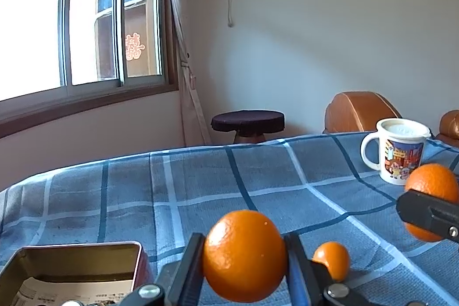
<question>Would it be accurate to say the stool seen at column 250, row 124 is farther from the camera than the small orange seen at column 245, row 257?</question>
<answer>yes</answer>
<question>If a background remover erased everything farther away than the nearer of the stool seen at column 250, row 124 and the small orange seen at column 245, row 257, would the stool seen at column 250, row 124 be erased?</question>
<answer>yes</answer>
